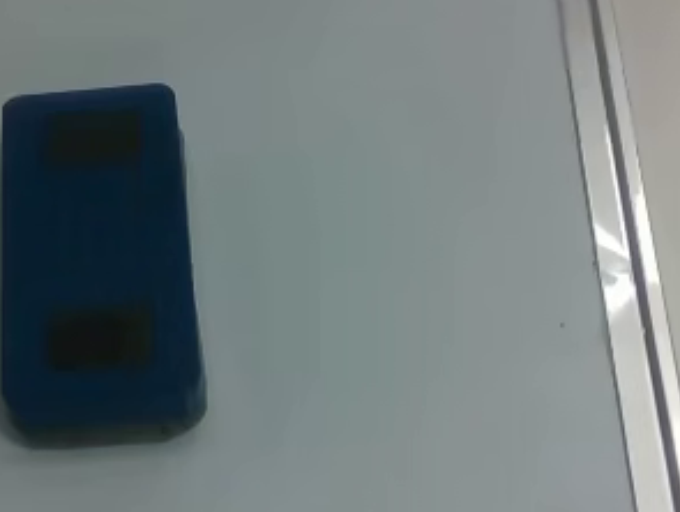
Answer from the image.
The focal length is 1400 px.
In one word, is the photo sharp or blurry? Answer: Blurry
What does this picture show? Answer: A blue block with two dark rectangular patches, which looks like a whiteboard eraser, rests on a pale smooth surface with a shiny metal edge on the right.
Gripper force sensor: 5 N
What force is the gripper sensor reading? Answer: 5 N
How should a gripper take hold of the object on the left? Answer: Grip it across its long sides.
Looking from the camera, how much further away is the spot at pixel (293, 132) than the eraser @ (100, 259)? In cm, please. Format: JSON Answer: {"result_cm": 7.1}
